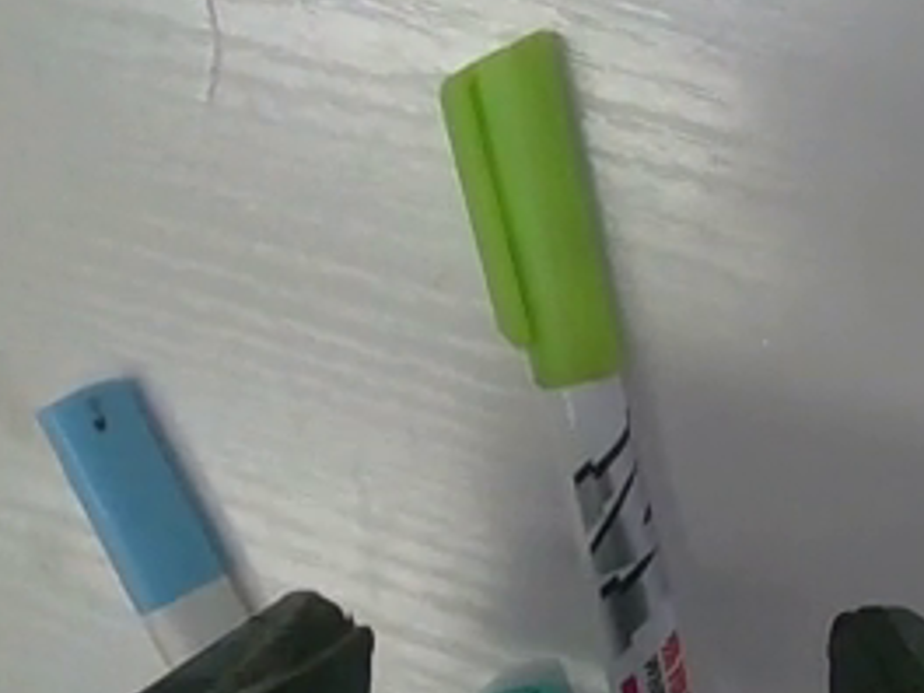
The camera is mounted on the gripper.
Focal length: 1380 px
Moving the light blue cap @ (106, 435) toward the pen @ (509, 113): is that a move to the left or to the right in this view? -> right
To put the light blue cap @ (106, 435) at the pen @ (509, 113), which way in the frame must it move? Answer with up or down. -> up
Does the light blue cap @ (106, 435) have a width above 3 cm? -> nope
